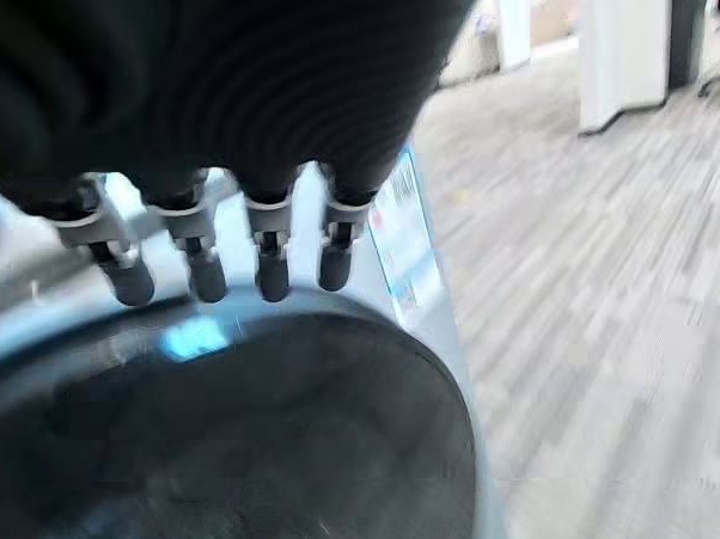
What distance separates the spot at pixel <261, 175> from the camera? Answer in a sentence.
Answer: From the lens, the spot at pixel <261, 175> is about 3.0 in away.
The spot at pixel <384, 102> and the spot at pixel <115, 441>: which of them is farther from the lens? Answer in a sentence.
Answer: Measured from the camera, the farther of the spot at pixel <384, 102> and the spot at pixel <115, 441> is the spot at pixel <115, 441>.
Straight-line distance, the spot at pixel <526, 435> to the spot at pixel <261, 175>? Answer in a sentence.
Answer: The 3D distance between the spot at pixel <526, 435> and the spot at pixel <261, 175> comes to 33.8 in.
